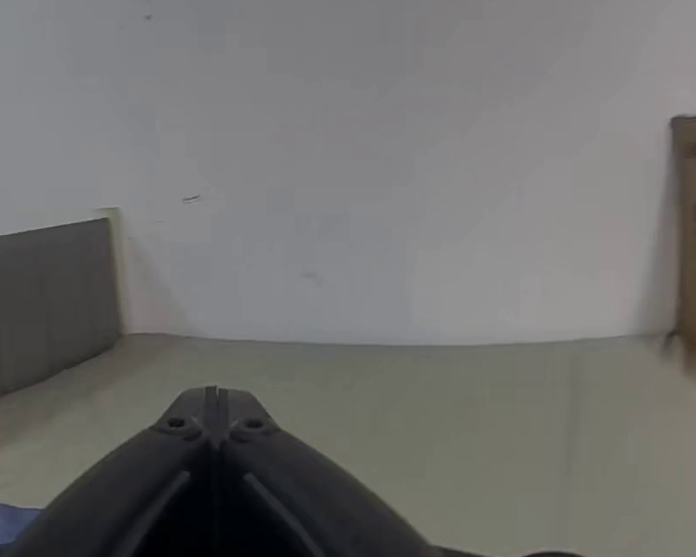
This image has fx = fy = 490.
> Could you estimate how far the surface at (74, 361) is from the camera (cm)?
Close to 115.0 cm.
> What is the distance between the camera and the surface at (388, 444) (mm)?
Its depth is about 782 mm.
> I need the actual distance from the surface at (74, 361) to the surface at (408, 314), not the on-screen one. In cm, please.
That's roughly 86.9 cm.
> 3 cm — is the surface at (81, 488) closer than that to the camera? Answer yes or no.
no
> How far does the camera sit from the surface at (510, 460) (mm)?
About 710 mm from the camera.
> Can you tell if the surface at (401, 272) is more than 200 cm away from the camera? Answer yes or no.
no
